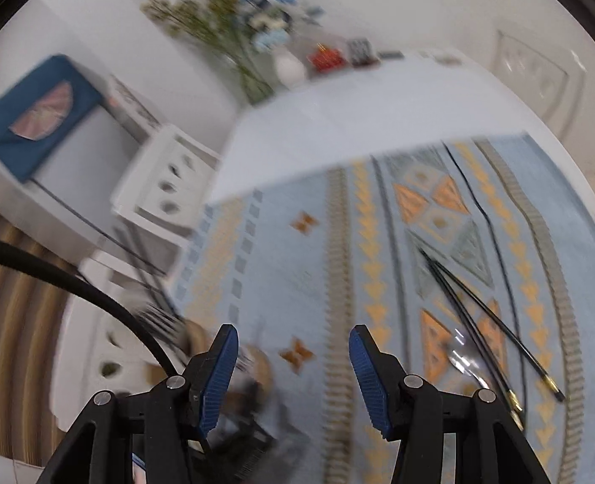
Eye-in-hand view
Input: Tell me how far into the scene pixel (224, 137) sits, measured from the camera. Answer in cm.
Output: I'd estimate 82.0 centimetres.
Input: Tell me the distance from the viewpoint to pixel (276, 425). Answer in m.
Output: The depth is 0.239 metres.
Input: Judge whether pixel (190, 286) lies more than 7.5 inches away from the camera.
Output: Yes
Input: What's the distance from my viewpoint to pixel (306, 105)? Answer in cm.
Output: That's 63.3 centimetres.
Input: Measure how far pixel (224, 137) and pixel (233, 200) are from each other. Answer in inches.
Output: About 17.0 inches, straight-line.
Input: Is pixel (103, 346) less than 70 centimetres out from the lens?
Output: Yes
